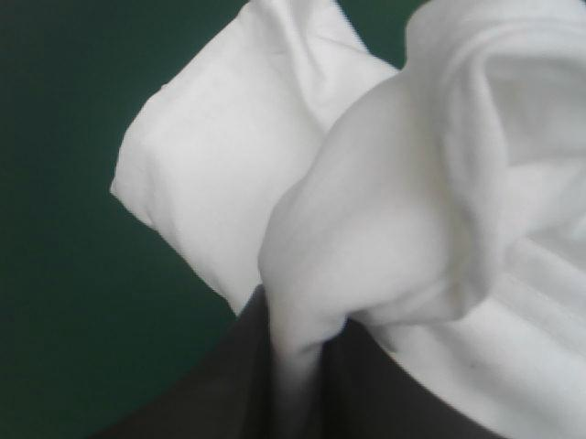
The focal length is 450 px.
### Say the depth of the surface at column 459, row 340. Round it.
The surface at column 459, row 340 sits about 0.13 meters away.

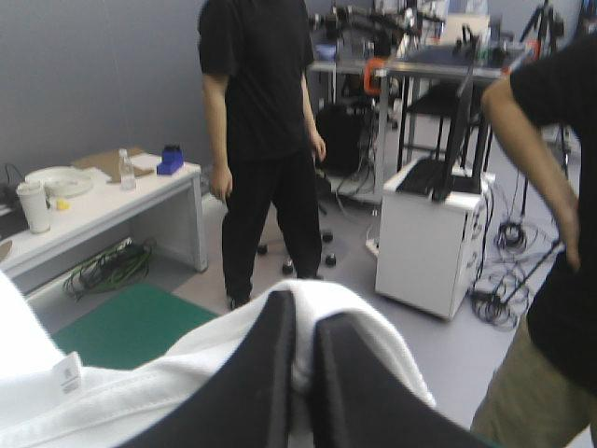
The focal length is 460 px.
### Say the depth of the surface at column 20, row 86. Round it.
The surface at column 20, row 86 sits about 2.08 meters away.

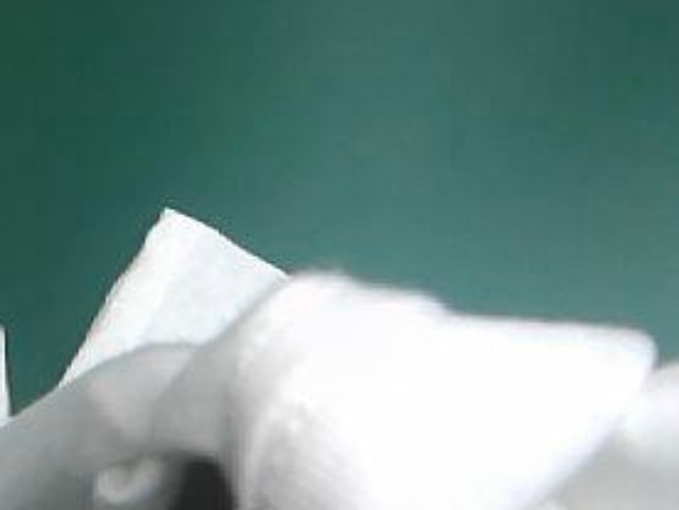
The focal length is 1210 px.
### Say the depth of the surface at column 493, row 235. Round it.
The surface at column 493, row 235 sits about 0.46 meters away.

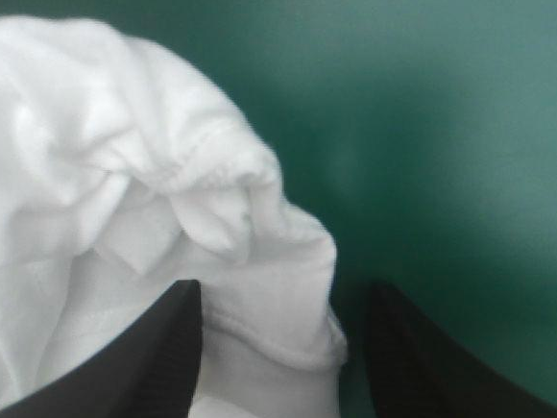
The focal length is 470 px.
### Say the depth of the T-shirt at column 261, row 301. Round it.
The T-shirt at column 261, row 301 sits about 0.12 meters away.

